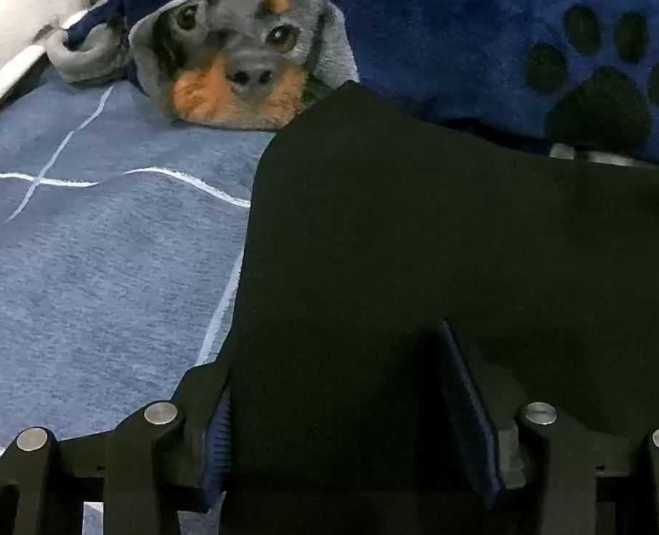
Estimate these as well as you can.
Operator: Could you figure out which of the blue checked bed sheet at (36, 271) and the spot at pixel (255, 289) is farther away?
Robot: The blue checked bed sheet at (36, 271)
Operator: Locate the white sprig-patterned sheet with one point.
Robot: Not visible
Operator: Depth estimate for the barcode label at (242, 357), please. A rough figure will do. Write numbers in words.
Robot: Not visible
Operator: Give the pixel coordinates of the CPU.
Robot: Not in frame
